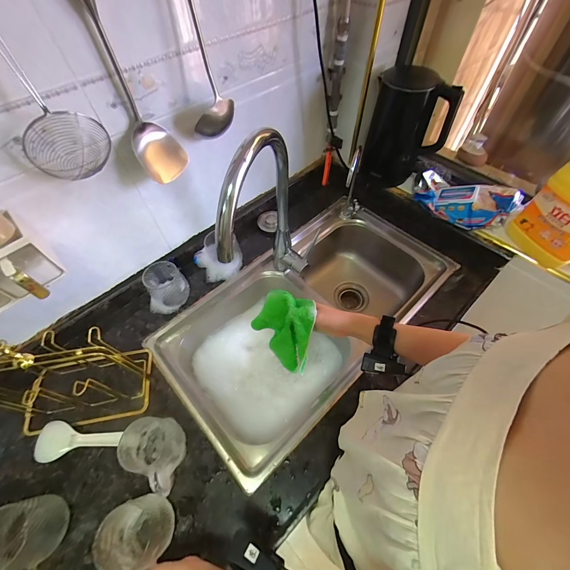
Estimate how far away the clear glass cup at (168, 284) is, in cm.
67.6
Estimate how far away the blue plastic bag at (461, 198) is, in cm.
76.6
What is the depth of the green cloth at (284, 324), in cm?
56.1
